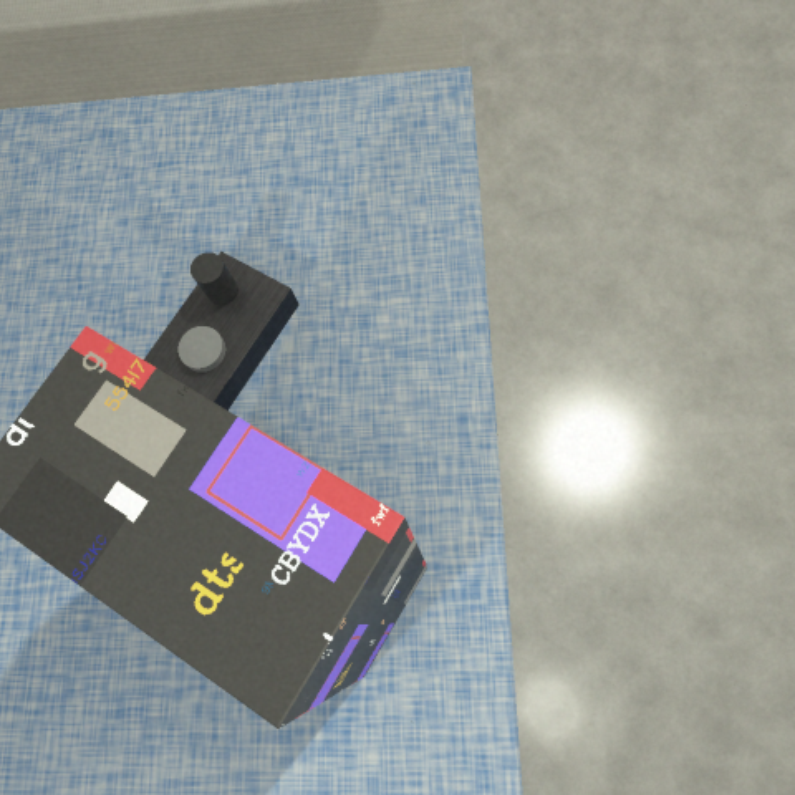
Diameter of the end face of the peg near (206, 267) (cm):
2cm
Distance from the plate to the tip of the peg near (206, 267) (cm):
4cm
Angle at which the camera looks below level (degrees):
72 degrees
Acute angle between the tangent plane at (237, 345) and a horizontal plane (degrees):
1 degree
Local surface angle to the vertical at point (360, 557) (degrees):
90 degrees
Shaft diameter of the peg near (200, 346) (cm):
3cm
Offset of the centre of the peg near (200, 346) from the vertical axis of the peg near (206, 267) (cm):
5cm
